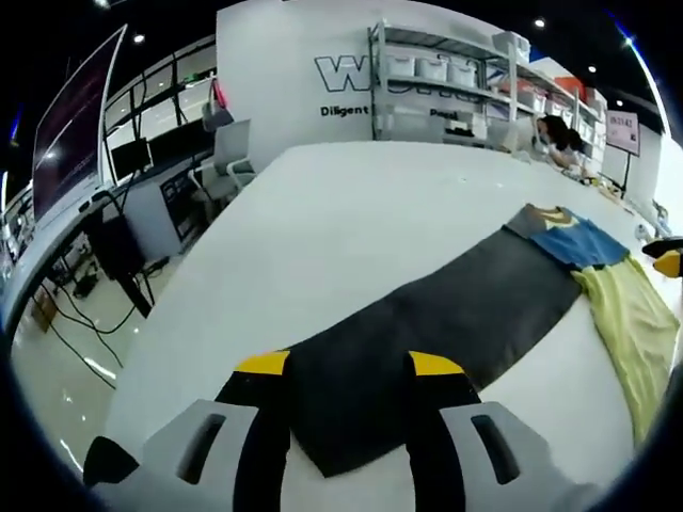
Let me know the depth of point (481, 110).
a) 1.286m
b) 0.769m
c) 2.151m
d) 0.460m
c
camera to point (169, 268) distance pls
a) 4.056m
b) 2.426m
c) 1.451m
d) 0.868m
c
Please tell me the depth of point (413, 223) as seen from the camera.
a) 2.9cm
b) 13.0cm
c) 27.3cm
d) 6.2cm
c
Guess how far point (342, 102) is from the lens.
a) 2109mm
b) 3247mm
a
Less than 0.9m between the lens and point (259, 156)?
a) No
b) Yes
a
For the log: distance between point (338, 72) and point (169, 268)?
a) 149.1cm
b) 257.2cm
b
